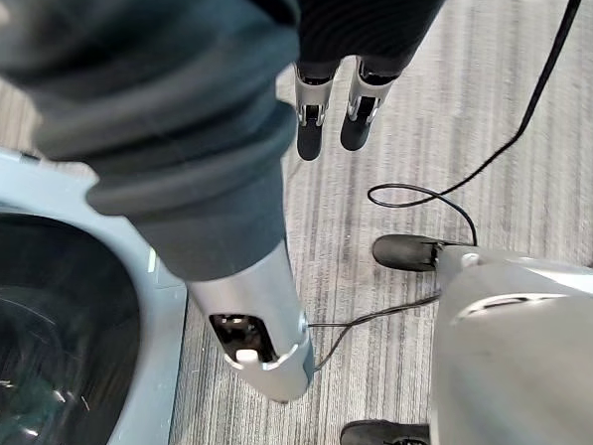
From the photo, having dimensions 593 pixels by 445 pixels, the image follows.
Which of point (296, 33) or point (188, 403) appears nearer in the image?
point (296, 33)

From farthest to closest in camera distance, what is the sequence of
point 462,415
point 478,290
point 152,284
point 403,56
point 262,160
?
point 152,284 → point 478,290 → point 462,415 → point 403,56 → point 262,160

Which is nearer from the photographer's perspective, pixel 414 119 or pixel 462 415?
pixel 462 415

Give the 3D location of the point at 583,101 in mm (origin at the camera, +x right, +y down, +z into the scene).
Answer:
(517, -217, 597)

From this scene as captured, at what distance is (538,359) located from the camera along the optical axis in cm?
13.8

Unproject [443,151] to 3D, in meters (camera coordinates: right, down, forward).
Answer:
(0.277, -0.134, 0.619)

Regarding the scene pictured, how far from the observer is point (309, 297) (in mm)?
628

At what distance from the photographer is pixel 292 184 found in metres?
0.66

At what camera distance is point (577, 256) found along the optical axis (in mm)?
570

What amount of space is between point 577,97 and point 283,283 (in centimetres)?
76.8

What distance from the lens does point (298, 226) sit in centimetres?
64.7

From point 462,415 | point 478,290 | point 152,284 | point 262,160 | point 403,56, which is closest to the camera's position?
point 262,160

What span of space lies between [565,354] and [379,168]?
20.76 inches

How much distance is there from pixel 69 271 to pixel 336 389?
1.632ft

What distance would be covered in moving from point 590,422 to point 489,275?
0.507 ft

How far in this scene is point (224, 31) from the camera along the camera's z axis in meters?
0.05

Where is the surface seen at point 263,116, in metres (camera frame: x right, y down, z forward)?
(-0.006, -0.020, 0.061)

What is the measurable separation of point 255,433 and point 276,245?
0.68m

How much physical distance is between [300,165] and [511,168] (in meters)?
0.39

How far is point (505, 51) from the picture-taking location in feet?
2.05

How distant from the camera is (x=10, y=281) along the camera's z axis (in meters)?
0.34

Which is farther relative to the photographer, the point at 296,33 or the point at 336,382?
the point at 336,382

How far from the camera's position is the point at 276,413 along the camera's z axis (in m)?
0.61
